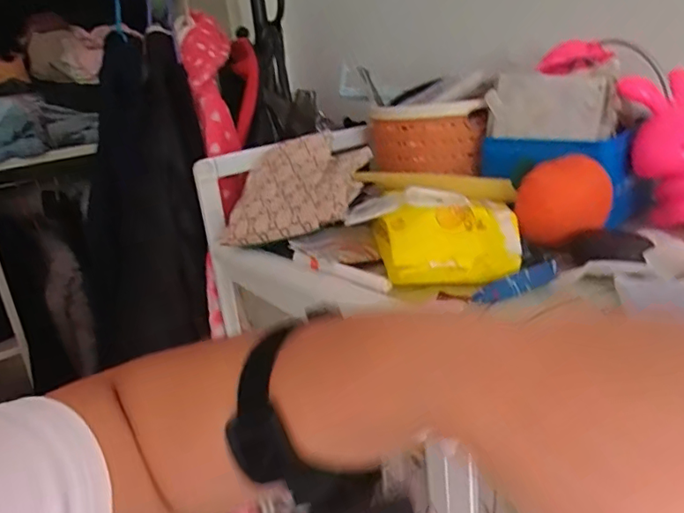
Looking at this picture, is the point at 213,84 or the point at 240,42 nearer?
the point at 213,84

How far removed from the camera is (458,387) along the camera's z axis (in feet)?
0.692

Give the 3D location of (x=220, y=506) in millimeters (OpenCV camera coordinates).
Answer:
(-64, 131, 280)

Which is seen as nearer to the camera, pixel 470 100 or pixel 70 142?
pixel 470 100

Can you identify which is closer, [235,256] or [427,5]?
[235,256]

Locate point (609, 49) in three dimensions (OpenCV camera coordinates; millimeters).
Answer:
(268, -208, 556)

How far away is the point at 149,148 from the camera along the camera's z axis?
958 mm

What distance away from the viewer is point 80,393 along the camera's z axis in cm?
28.9

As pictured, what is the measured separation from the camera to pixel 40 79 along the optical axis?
1.045 meters

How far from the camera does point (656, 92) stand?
501 mm

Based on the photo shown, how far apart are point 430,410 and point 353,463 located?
0.043 metres

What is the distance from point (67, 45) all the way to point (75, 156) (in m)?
0.223

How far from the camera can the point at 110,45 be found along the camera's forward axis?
2.312 ft

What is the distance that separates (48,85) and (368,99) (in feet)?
2.275

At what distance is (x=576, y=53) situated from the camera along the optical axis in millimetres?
557

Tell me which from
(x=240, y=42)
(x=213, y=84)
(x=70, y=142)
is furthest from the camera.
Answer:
(x=70, y=142)

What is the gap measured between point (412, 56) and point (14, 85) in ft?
2.624

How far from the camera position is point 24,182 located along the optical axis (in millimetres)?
1153

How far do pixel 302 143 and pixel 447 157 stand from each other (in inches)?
6.43

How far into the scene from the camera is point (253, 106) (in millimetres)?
749

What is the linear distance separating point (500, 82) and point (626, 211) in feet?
0.583

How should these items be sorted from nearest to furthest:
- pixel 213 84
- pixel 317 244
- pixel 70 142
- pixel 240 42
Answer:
pixel 317 244 → pixel 213 84 → pixel 240 42 → pixel 70 142

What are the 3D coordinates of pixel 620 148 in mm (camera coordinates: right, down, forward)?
(253, -99, 505)
